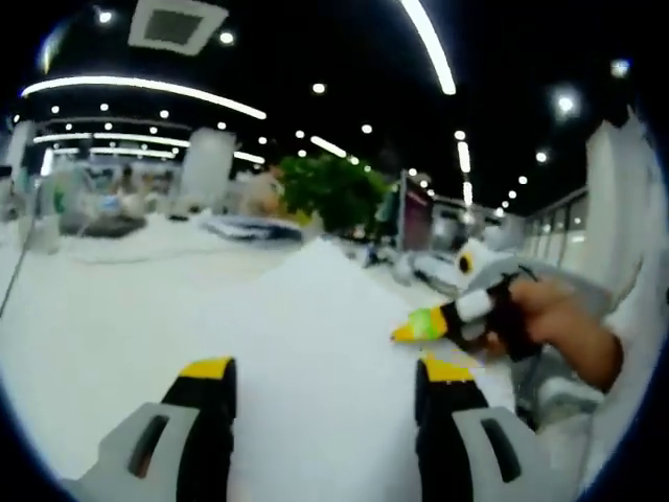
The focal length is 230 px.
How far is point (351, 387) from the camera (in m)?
0.14
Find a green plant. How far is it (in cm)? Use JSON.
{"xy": [330, 187], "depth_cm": 49.2}
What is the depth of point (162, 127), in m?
3.56
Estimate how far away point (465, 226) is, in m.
5.20
